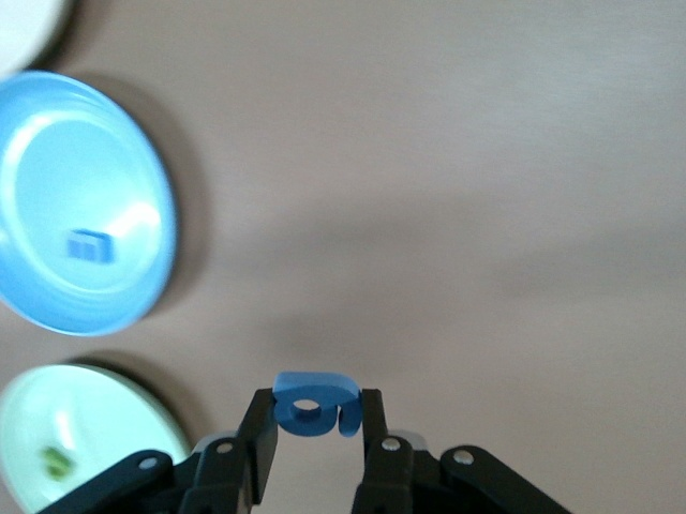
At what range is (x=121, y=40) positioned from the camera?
0.290 metres

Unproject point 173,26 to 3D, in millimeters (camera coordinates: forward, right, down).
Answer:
(280, -117, -158)

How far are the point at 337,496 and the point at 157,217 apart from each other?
0.869ft

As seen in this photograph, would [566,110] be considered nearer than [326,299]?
Yes

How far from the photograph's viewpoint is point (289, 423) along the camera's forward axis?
146 millimetres

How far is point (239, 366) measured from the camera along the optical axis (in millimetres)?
331

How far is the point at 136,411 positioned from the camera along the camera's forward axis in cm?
34.6

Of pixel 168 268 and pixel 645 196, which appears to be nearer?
pixel 645 196

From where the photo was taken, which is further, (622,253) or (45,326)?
(45,326)

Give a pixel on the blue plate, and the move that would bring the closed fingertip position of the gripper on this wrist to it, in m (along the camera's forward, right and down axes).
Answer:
[80, 203], offset (0.157, -0.195, -0.102)

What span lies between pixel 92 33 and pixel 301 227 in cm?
20.4

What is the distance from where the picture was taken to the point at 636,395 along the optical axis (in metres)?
0.270

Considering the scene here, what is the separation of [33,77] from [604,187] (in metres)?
0.385

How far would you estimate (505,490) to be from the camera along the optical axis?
95mm

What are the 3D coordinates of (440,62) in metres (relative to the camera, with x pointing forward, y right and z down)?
(0.251, 0.058, -0.119)

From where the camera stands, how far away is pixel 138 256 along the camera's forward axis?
31.8 centimetres

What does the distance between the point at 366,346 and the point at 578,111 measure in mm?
203

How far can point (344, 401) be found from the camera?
14.2 centimetres
